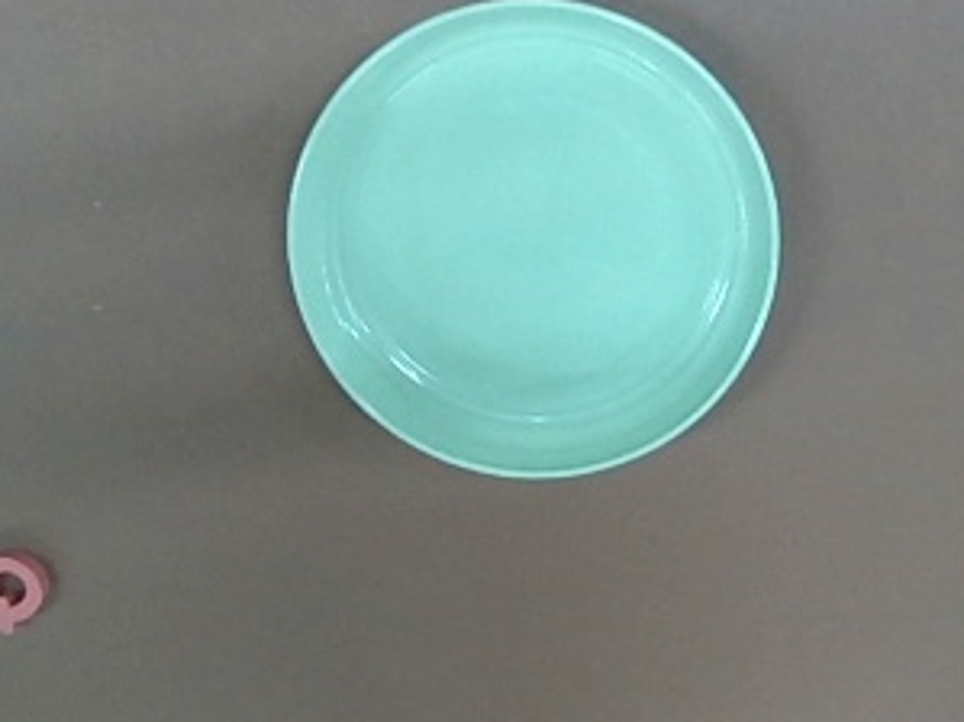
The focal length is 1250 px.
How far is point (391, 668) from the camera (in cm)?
58.3
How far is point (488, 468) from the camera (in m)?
0.528
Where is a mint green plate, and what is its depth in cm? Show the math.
Pixel: (533, 230)
Endpoints: (288, 238), (778, 238)
Span in the image = 778 − 288 = 490 px
Physical span ≈ 19.7 cm
Distance from the camera = focal length × physical span / span in the image = 1250 × 19.7 / 490 = 50.3 cm
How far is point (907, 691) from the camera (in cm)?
58.8
